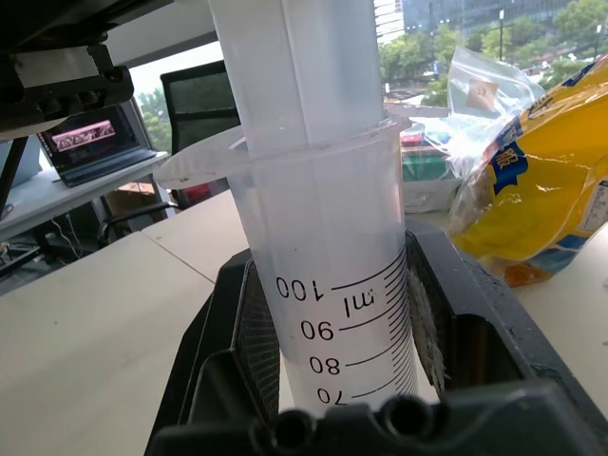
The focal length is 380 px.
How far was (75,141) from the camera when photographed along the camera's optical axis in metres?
0.97

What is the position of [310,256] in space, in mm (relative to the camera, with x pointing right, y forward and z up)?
(2, 72, -6)

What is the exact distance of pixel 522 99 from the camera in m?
0.30

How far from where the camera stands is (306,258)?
7.2 centimetres

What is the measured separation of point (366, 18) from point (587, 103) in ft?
0.71

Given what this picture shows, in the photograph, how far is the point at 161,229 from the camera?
20.97 inches

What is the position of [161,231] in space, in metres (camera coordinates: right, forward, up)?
(-0.194, 0.524, -0.007)

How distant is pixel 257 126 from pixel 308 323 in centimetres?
4.1

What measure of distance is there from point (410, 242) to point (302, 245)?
2.5 cm

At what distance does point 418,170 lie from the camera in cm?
35.8

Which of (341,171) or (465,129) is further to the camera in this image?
(465,129)

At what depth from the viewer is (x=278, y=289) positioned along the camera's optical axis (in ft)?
0.26

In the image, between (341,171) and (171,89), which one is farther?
(171,89)

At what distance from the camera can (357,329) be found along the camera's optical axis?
0.257 ft

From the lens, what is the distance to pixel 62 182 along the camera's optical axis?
3.256 ft

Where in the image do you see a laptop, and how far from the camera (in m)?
(90, 142), 0.984 m

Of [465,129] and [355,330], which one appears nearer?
[355,330]
